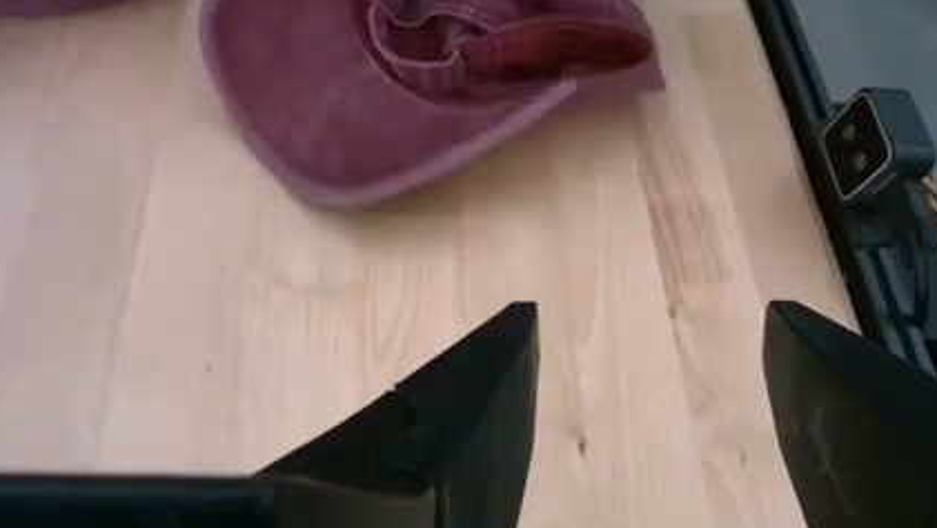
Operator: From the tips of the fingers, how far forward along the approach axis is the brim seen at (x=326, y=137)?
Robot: 23.4 cm.
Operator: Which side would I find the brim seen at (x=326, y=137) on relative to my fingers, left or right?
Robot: Left.
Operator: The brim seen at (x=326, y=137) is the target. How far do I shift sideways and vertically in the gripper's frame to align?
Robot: 12.4 cm left, 2.8 cm down.
